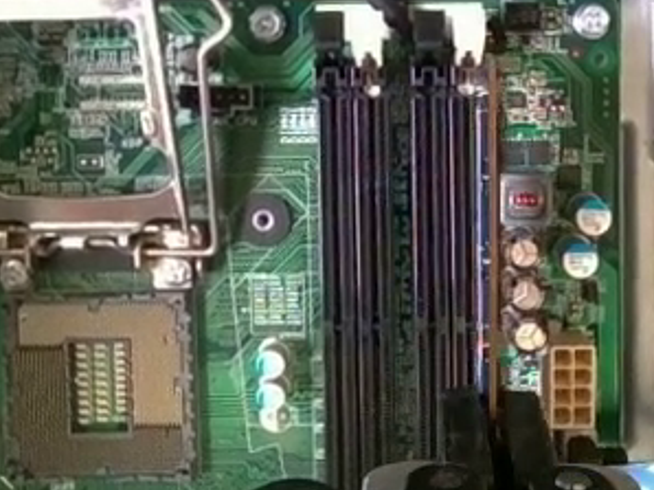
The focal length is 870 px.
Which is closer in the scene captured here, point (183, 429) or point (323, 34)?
point (323, 34)

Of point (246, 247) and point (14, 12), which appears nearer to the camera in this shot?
point (14, 12)

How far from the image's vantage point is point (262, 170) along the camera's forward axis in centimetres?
19.5

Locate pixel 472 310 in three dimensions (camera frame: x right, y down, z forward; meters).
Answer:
(0.032, 0.014, 0.189)

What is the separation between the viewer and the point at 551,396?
0.19m

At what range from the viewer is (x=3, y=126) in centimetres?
19.8

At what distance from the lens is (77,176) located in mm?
198

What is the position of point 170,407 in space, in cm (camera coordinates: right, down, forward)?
(-3.4, 3.6, 20.4)

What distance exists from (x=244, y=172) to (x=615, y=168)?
3.27 inches

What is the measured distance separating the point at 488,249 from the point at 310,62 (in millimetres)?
56

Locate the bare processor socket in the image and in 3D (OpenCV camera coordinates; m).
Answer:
[102, 379], at (-0.050, 0.029, 0.205)

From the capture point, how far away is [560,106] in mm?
187

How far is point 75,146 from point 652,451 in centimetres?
15.4

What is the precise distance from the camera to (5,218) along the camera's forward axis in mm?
196

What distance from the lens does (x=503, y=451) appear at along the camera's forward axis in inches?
5.39

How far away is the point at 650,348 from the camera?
0.21 metres

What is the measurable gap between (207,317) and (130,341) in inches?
0.70

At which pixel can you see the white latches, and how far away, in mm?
[468, 27], 170 mm
